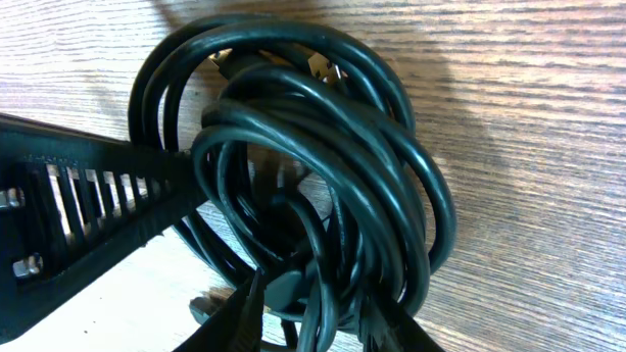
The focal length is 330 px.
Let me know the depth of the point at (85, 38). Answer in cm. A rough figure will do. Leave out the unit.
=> 18
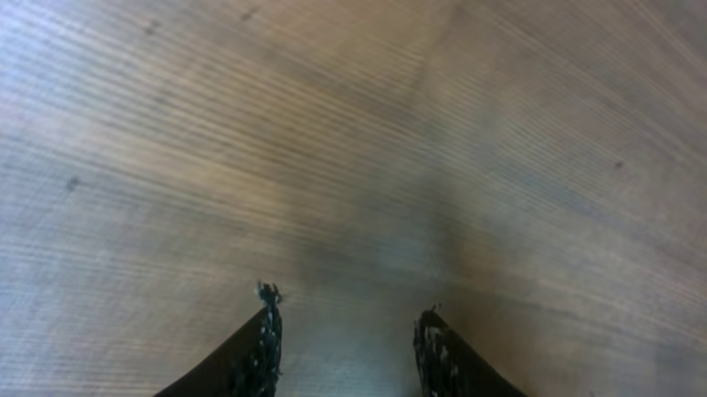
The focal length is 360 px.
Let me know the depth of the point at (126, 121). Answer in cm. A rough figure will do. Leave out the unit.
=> 10
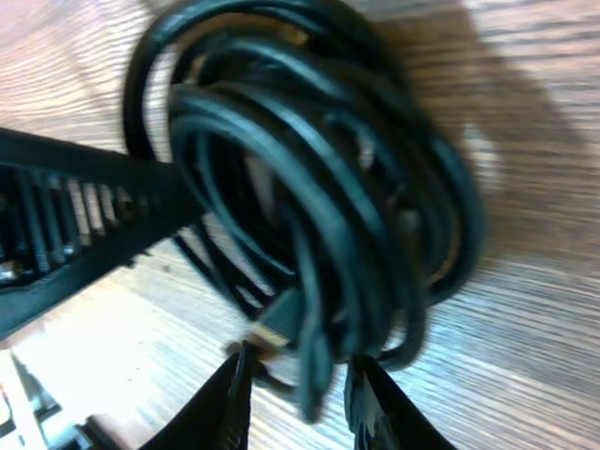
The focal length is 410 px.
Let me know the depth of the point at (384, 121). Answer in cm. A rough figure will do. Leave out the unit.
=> 9
